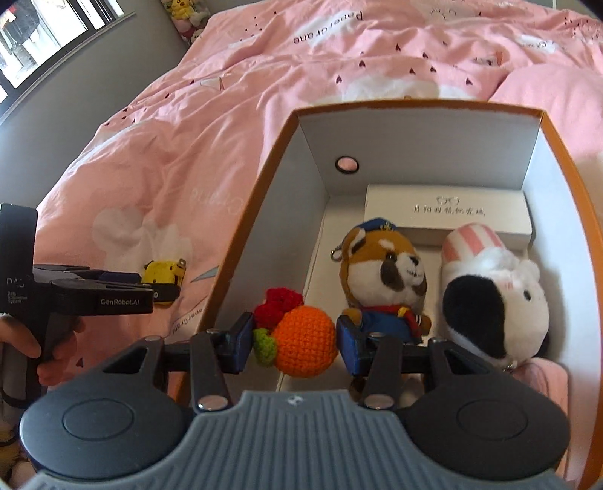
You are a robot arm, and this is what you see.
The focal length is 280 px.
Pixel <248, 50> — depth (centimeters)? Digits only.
52.8
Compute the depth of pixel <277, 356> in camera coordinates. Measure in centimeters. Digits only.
12.7
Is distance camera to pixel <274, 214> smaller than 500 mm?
Yes.
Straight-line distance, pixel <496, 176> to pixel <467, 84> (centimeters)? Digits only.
18.6
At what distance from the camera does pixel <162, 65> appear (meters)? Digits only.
1.407
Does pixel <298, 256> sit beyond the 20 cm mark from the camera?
Yes.
